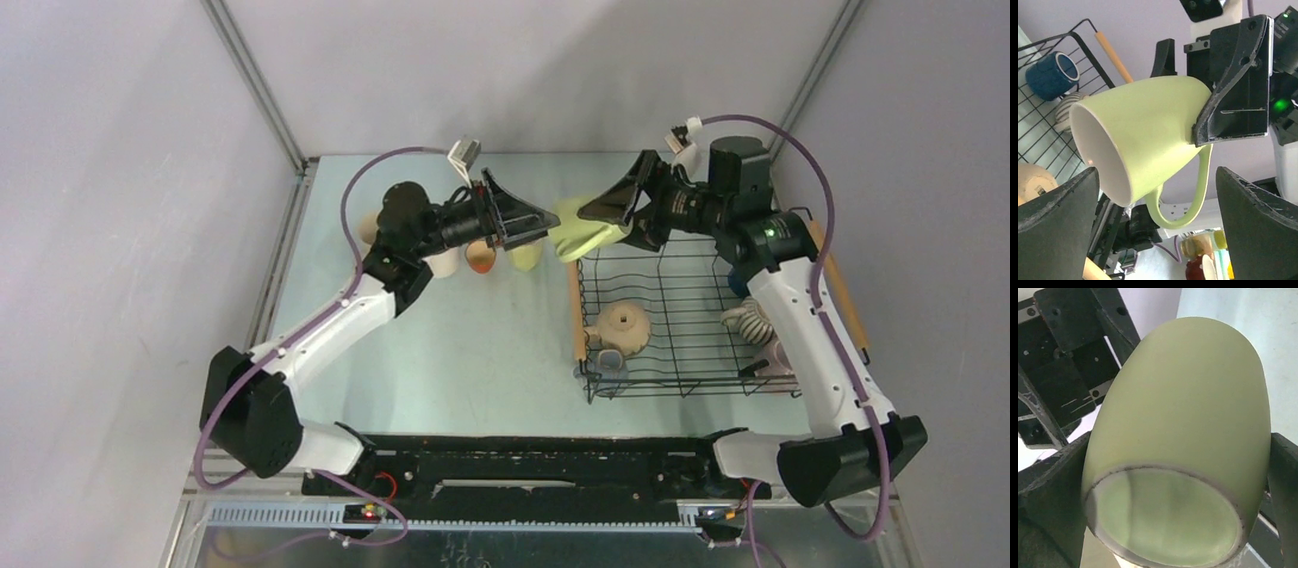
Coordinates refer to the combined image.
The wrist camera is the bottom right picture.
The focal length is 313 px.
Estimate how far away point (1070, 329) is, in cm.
23.4
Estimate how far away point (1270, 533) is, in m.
0.554
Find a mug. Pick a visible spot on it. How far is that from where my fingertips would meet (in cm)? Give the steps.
Where the fingertips would meet: at (1182, 434), depth: about 14.9 cm
Mug: at (1188, 407), depth: about 10.5 cm
Forward = object depth - fingertip depth = 10.5 - 14.9 = -4.4 cm
Right of the fingertips: about 0.2 cm
Down from the fingertips: about -1.4 cm
Distance = sqrt(forward^2 + right^2 + down^2) = sqrt((-4.4)^2 + 0.2^2 + (-1.4)^2) = 4.6 cm
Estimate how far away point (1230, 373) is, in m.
0.123
